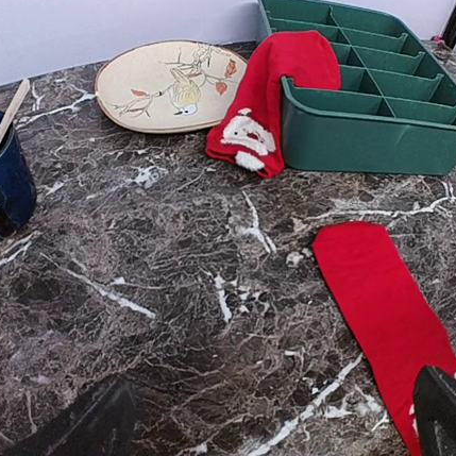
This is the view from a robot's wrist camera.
**Nudging the flat sock at (382, 298) sideways with fingers on its left side in the camera's view: toward the gripper or away from the gripper?**
away from the gripper

**In the camera image, which side of the flat sock at (382, 298), left or right, is the one nearer the gripper?**
left

